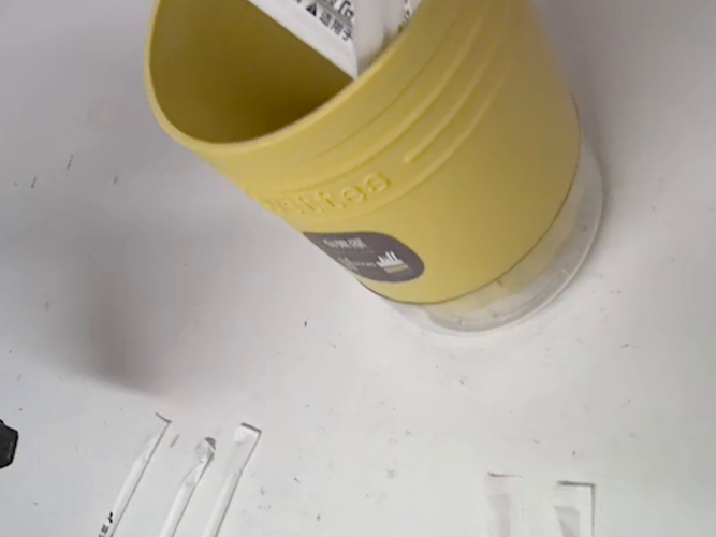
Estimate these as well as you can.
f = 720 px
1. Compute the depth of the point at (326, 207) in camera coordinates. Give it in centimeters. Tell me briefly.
The distance from the camera to the point at (326, 207) is 22.3 centimeters.
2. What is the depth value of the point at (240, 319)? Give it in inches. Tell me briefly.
The point at (240, 319) appears at a camera distance of 15.7 inches.
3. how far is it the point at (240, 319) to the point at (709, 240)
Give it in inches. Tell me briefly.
The distance of the point at (240, 319) from the point at (709, 240) is about 9.2 inches.
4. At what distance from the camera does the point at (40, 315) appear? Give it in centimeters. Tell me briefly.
The point at (40, 315) has a depth from the camera of 49.7 centimeters.
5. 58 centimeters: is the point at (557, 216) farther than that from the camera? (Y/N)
N.
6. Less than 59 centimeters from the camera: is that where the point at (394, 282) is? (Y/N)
Y.
